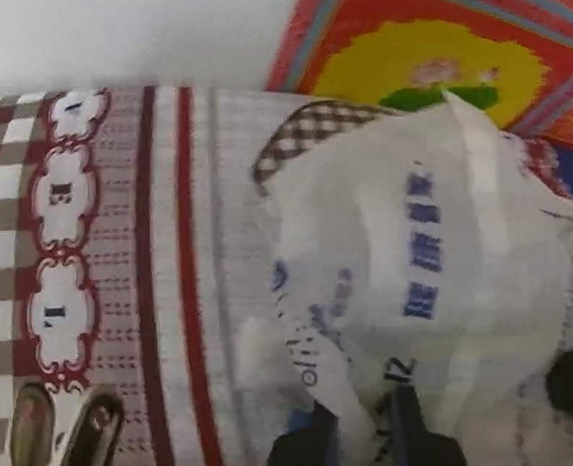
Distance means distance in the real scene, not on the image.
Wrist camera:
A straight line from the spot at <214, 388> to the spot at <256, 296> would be 32 millimeters long.
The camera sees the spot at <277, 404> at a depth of 123 millimeters.
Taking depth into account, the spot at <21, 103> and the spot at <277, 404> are 148 millimeters apart.
